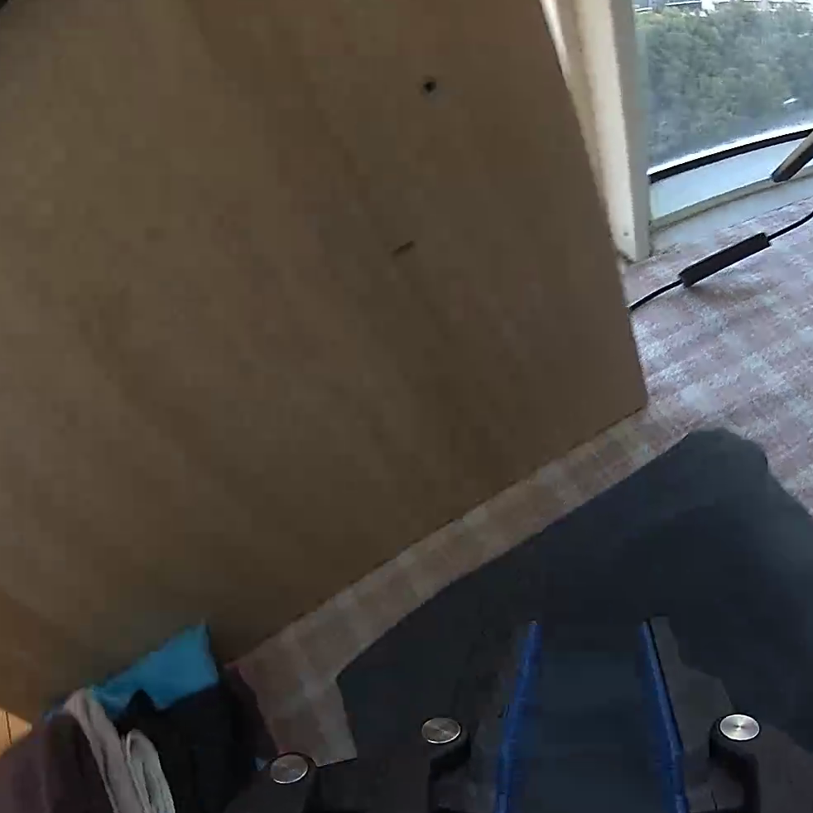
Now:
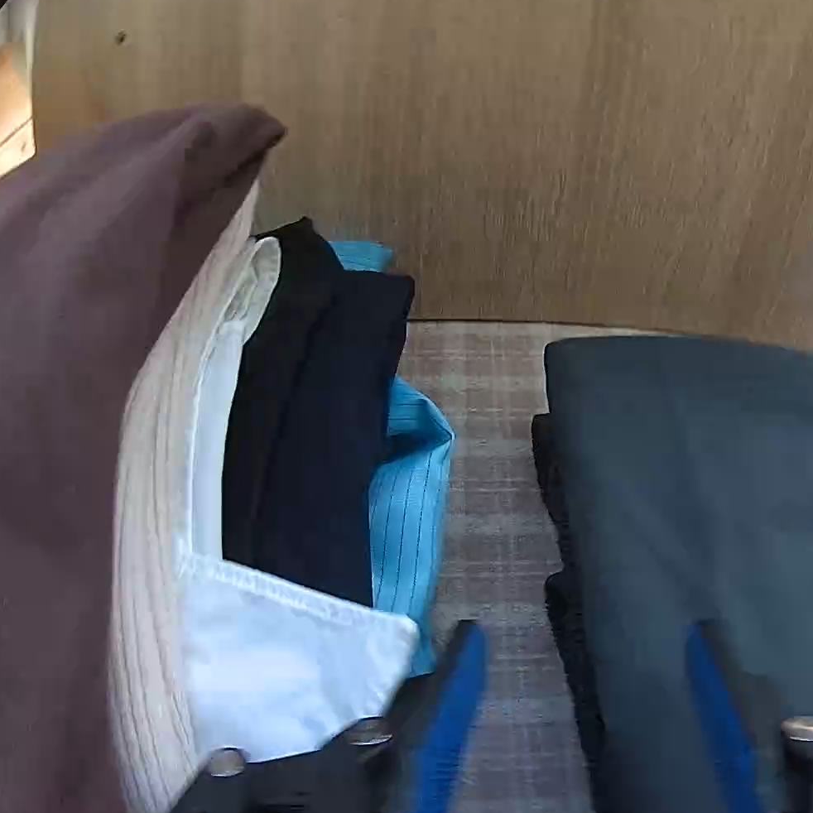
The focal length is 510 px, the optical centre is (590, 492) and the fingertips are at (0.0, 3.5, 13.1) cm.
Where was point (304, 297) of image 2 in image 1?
[174, 755]
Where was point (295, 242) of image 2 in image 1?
[146, 717]
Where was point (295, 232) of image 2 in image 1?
[140, 708]
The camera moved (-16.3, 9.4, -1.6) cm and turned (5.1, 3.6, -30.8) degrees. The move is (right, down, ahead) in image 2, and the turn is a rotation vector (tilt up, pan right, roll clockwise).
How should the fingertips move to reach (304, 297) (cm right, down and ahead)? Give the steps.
Match in image 1: (174, 755)
Lens distortion: too large to triangulate
Depth: about 17.0 cm
Right of the camera: about -11.5 cm
Down from the camera: about -7.8 cm
From the fingertips = (right, down, depth) - fingertips = (-11.5, -7.8, 17.0) - (0.0, 3.5, 13.1) = (-11.5, -11.3, 3.9) cm
Is that point where the fingertips would close? no
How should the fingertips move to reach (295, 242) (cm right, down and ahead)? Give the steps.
Match in image 1: (146, 717)
Lens distortion: too large to triangulate
Depth: about 18.3 cm
Right of the camera: about -13.4 cm
Down from the camera: about -11.4 cm
From the fingertips = (right, down, depth) - fingertips = (-13.4, -11.4, 18.3) - (0.0, 3.5, 13.1) = (-13.4, -14.9, 5.2) cm
Is that point where the fingertips would close? no
